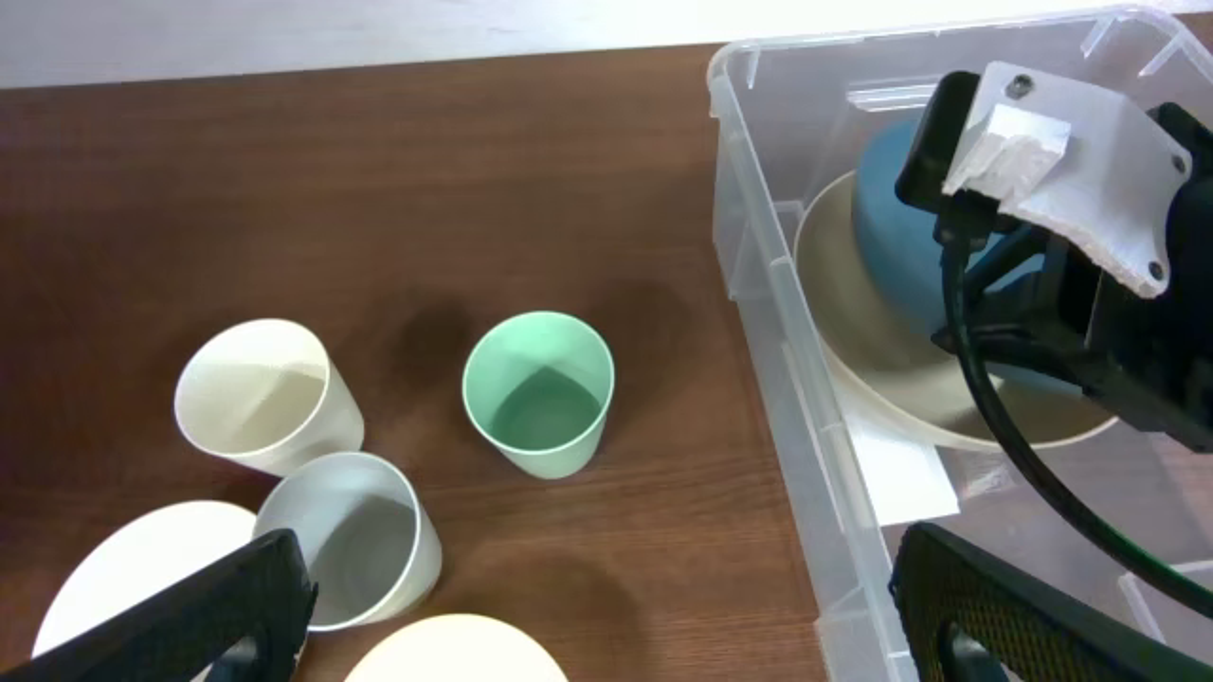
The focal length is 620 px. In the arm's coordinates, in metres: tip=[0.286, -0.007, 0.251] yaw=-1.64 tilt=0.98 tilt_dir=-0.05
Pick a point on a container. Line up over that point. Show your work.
Container: pixel (806, 91)
Where the gripper would land: (614, 656)
Gap right in the image ~ 0.116 m
Gap up in the image ~ 0.304 m
Image right, in the arm's axes = (cos(yaw), sin(yaw)) = (cos(-1.64), sin(-1.64)) = (-0.069, -0.998)
Image up, in the arm's axes = (-sin(yaw), cos(yaw)) = (0.998, -0.069)
Move = gap right * image right + gap up * image up = 0.116 * (-0.069, -0.998) + 0.304 * (0.998, -0.069) = (0.295, -0.137) m
Target = tip + move = (0.286, -0.007) + (0.295, -0.137) = (0.581, -0.144) m
Distance to move = sqrt(0.295**2 + (-0.137)**2) = 0.325 m
Lined up to begin with (within 0.02 m)? 0.325 >= 0.02, so no
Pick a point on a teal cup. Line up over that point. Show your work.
Teal cup: pixel (541, 366)
Where the gripper would land: (614, 656)
Gap right in the image ~ -0.045 m
Gap up in the image ~ 0.153 m
Image right, in the arm's axes = (cos(yaw), sin(yaw)) = (cos(-1.64), sin(-1.64)) = (-0.069, -0.998)
Image up, in the arm's axes = (-sin(yaw), cos(yaw)) = (0.998, -0.069)
Move = gap right * image right + gap up * image up = -0.045 * (-0.069, -0.998) + 0.153 * (0.998, -0.069) = (0.156, 0.034) m
Target = tip + move = (0.286, -0.007) + (0.156, 0.034) = (0.442, 0.027) m
Distance to move = sqrt(0.156**2 + 0.034**2) = 0.160 m
Lined up to begin with (within 0.02 m)? 0.160 >= 0.02, so no
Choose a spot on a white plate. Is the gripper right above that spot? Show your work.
White plate: pixel (182, 537)
Where the gripper would land: (614, 656)
Gap right in the image ~ -0.231 m
Gap up in the image ~ 0.052 m
Image right, in the arm's axes = (cos(yaw), sin(yaw)) = (cos(-1.64), sin(-1.64)) = (-0.069, -0.998)
Image up, in the arm's axes = (-sin(yaw), cos(yaw)) = (0.998, -0.069)
Move = gap right * image right + gap up * image up = -0.231 * (-0.069, -0.998) + 0.052 * (0.998, -0.069) = (0.068, 0.227) m
Target = tip + move = (0.286, -0.007) + (0.068, 0.227) = (0.354, 0.220) m
Distance to move = sqrt(0.068**2 + 0.227**2) = 0.237 m
Lined up (within 0.02 m)? 0.237 >= 0.02, so no
